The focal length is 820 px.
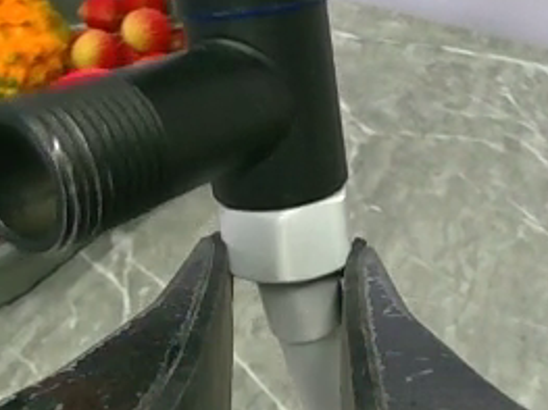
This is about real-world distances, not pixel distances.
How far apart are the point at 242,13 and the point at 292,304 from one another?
42 mm

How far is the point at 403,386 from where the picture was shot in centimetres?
8.4

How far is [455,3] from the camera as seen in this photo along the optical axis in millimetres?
809

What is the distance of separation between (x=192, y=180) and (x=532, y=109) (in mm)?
611

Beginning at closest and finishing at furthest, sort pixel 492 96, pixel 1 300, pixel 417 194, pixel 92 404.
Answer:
1. pixel 92 404
2. pixel 1 300
3. pixel 417 194
4. pixel 492 96

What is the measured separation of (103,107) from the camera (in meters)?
0.106

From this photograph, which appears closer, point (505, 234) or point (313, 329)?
point (313, 329)

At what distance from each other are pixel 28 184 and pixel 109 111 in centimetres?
1.4

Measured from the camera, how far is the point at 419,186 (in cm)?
61.9

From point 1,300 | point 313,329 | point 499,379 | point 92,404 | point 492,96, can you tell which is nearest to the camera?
point 92,404

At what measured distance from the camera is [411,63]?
2.411 ft

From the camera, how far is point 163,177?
0.361 feet

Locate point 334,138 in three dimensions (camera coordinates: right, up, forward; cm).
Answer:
(1.0, 1.1, 13.0)

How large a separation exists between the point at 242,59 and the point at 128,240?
492 millimetres

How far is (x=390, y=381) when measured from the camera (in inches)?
3.35

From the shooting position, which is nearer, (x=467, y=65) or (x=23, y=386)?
(x=23, y=386)

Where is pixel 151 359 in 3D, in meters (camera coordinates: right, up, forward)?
(-0.013, -0.017, 0.092)

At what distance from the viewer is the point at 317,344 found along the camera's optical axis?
0.096m

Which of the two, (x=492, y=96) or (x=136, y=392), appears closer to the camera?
(x=136, y=392)

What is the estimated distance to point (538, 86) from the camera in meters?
0.697

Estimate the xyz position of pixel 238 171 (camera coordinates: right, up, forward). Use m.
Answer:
(-0.005, 0.005, 0.126)
